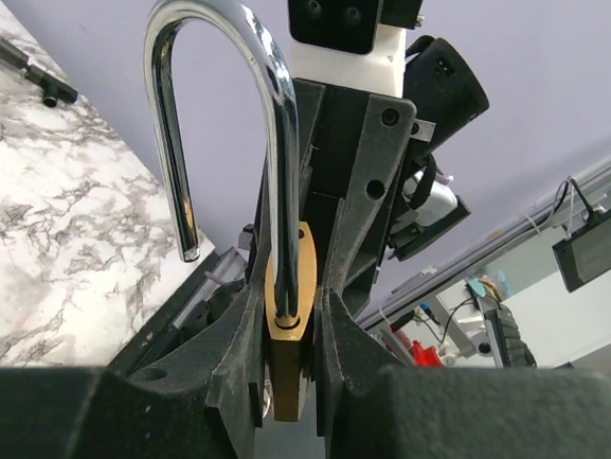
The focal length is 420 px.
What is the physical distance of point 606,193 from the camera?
0.714 meters

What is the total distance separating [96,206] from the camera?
0.626 metres

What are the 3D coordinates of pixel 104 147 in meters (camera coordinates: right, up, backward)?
(-0.352, 0.142, -0.732)

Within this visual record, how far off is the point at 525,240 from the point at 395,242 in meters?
0.337

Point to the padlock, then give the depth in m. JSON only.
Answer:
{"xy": [289, 382], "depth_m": 0.126}

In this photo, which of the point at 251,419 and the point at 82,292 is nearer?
the point at 251,419

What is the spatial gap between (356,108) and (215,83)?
647 mm

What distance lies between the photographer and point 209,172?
0.821 m

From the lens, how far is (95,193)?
64.1 centimetres

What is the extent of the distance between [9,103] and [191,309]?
0.398 metres

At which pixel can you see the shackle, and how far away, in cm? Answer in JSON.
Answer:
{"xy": [271, 102], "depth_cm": 9.3}

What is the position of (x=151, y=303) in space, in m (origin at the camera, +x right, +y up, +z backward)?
(-0.222, -0.107, -0.598)

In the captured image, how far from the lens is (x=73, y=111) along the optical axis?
2.358ft

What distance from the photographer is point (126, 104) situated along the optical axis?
0.796 meters

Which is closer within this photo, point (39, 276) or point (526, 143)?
point (39, 276)

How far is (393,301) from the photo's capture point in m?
0.841

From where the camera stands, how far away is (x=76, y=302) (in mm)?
496

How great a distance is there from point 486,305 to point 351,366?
27.47 inches

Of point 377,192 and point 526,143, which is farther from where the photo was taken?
point 526,143
